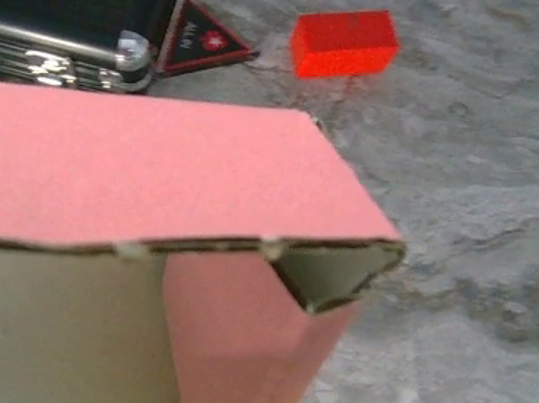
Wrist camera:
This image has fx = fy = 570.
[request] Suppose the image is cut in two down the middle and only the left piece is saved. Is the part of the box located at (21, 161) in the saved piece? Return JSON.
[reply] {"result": "yes"}
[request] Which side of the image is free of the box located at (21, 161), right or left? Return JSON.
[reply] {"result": "right"}
